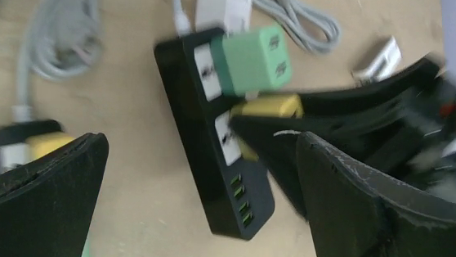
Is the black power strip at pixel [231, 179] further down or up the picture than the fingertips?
down
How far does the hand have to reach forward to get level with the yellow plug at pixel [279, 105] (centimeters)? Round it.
6
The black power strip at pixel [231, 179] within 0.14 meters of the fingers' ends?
yes
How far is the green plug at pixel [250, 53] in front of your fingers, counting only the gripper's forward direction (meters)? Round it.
0.08
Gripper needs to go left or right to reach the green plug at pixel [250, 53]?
right
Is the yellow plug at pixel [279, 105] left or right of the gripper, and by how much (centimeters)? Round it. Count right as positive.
+5
